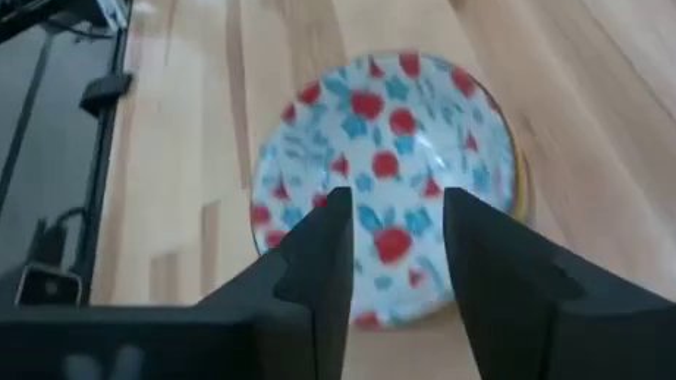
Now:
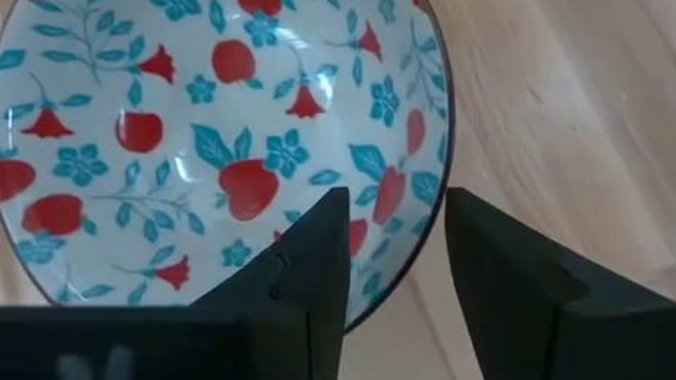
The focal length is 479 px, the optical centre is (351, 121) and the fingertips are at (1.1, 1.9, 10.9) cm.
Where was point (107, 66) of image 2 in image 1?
[313, 163]
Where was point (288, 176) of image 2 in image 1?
[418, 237]
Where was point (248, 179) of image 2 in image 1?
[392, 240]
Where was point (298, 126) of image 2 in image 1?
[426, 204]
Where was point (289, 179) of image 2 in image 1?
[419, 239]
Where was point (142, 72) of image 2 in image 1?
[331, 168]
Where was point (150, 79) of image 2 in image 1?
[334, 173]
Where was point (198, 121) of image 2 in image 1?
[361, 202]
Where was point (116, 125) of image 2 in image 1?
[313, 198]
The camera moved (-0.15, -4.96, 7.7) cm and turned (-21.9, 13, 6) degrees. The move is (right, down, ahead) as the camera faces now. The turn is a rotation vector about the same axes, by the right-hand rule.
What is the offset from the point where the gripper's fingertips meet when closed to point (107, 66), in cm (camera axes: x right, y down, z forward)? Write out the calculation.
In image 1: (313, 163)
Lens distortion: small
Without the rotation = (313, 163) rotated by (21.9, -13, -6) degrees = (189, -17)
Shift in y = -17 - 66 = -83 px
Pixels from centre = -17 - 121 = -138 px
Depth = (focal length × move down - pixels from centre × move ahead) / shift = (479 × (-4.96) - (-138) × 7.7) / (-83) = (-2375.84 - (-1062.6)) / (-83) = -1313.24 / (-83) = 15.8 cm
Right of the camera = (x - centre x) × depth / focal length = (107 - 351) × 15.8 / 479 = -8.0 cm
Down from the camera = (y - centre y) × depth / focal length = (66 - 121) × 15.8 / 479 = -1.8 cm
From the fingertips = (right, down, depth) - fingertips = (-8.0, -1.8, 15.8) - (1.1, 1.9, 10.9) = (-9.1, -3.7, 4.9) cm
Between the fingers? no
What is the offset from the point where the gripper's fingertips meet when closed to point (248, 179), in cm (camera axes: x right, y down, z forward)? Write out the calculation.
In image 1: (392, 240)
Lens distortion: small
Without the rotation = (392, 240) rotated by (21.9, -13, -6) degrees = (284, 55)
Shift in y = 55 - 179 = -124 px
Pixels from centre = 55 - 121 = -66 px
Depth = (focal length × move down - pixels from centre × move ahead) / shift = (479 × (-4.96) - (-66) × 7.7) / (-124) = (-2375.84 - (-508.2)) / (-124) = -1867.64 / (-124) = 15.1 cm
Right of the camera = (x - centre x) × depth / focal length = (248 - 351) × 15.1 / 479 = -3.2 cm
Down from the camera = (y - centre y) × depth / focal length = (179 - 121) × 15.1 / 479 = 1.8 cm
From the fingertips = (right, down, depth) - fingertips = (-3.2, 1.8, 15.1) - (1.1, 1.9, 10.9) = (-4.3, -0.1, 4.2) cm
Between the fingers? no
